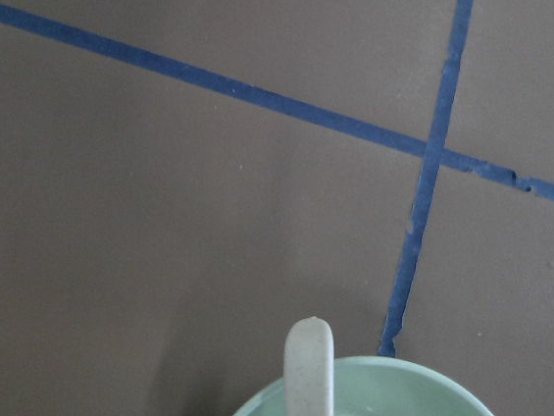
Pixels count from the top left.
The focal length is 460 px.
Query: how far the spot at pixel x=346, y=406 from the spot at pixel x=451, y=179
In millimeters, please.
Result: It's about 131 millimeters.
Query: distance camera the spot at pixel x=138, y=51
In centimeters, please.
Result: Estimated at 23.9 centimeters.
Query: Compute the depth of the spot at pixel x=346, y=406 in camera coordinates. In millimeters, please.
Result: The depth is 216 millimeters.
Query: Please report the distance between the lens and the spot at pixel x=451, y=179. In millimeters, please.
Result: 250 millimeters or so.
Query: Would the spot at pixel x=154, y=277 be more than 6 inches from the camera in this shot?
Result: yes
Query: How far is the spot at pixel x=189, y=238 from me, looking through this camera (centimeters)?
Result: Maybe 22.7 centimeters.
